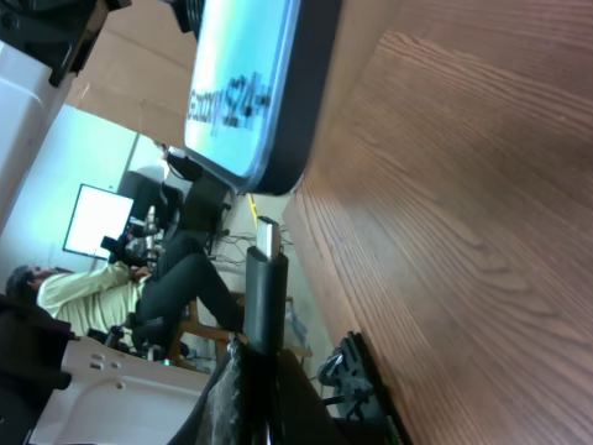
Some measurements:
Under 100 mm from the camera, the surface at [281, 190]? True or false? true
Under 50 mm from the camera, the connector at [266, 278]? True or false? false
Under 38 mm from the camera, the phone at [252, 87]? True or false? false
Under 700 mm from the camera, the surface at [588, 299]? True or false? true
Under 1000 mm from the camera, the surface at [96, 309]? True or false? false
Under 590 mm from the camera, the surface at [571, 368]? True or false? true
